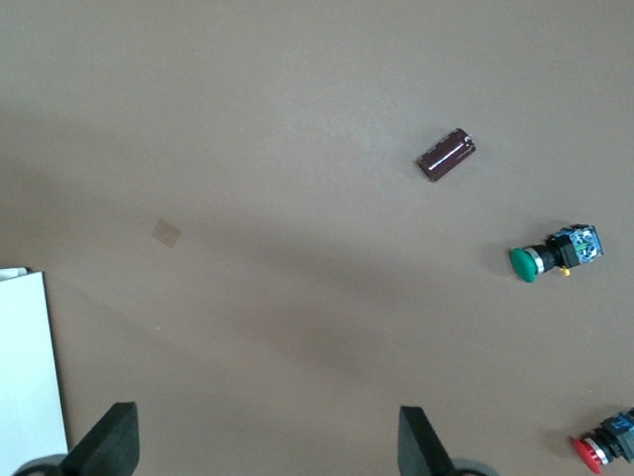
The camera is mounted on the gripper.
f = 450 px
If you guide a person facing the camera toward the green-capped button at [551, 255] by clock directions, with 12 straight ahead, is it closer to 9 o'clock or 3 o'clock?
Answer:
9 o'clock
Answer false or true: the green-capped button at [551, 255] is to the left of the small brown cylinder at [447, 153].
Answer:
false
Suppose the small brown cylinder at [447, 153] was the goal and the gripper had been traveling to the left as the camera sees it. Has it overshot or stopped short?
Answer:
overshot
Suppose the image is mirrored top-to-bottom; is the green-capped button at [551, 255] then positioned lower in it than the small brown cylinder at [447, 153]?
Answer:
no
